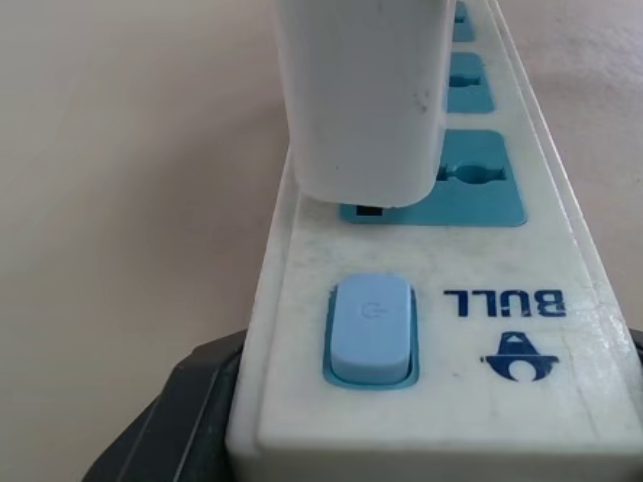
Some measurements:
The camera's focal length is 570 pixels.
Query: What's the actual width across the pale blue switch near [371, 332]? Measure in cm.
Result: Approx. 1.1 cm
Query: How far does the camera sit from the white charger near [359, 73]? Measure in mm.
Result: Approx. 75 mm
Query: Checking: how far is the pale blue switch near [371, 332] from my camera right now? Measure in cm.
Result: Approx. 7.9 cm
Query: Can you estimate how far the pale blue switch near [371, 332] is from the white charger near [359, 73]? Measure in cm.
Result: Approx. 3.5 cm
